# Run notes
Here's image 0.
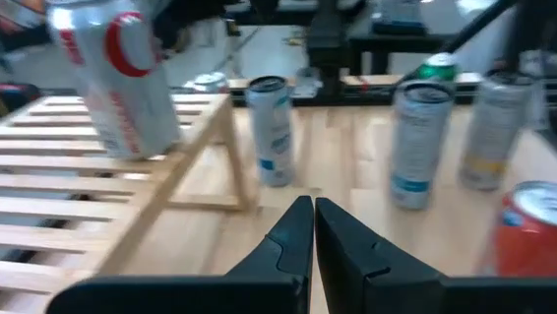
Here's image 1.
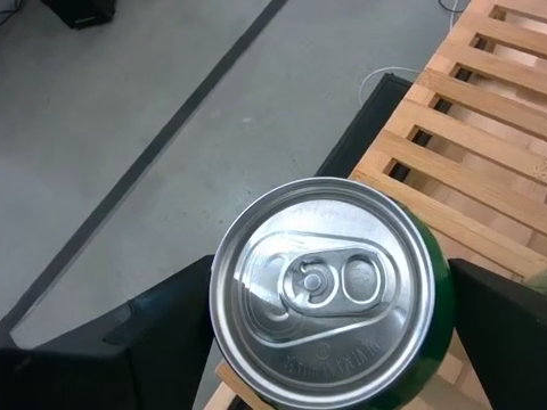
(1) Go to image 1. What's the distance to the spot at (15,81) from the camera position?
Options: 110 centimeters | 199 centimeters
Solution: 199 centimeters
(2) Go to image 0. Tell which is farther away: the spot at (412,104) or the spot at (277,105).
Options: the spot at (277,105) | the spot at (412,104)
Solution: the spot at (277,105)
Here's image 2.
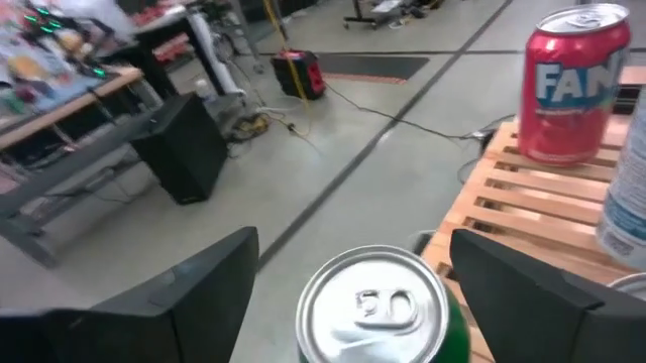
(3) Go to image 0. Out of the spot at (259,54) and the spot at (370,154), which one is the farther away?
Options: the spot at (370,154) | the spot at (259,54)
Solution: the spot at (259,54)
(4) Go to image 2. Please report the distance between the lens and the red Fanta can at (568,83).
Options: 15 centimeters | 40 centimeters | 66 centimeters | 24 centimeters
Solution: 24 centimeters
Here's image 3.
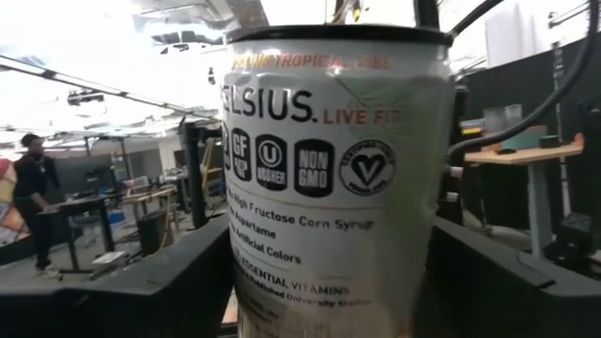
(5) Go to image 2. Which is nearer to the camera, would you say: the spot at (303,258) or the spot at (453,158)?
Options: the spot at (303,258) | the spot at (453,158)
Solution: the spot at (303,258)
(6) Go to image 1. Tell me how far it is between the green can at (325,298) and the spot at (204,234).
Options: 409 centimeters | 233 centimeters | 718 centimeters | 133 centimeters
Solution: 133 centimeters
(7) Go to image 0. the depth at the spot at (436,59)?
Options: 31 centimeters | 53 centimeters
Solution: 53 centimeters
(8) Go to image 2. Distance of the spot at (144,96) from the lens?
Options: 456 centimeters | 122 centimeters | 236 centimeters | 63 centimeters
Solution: 236 centimeters
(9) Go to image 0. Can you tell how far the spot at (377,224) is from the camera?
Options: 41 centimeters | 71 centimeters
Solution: 41 centimeters
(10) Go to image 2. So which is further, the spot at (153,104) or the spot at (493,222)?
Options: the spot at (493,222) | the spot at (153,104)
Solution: the spot at (153,104)
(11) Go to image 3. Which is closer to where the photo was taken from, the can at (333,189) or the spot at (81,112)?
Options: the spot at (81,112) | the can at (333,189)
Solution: the can at (333,189)
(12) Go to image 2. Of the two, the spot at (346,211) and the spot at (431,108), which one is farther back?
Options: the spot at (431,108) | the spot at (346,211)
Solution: the spot at (431,108)
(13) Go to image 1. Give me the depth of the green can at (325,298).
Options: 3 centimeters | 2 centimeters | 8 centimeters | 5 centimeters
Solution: 8 centimeters
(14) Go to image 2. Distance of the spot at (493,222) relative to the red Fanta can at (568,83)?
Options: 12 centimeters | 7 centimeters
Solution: 12 centimeters
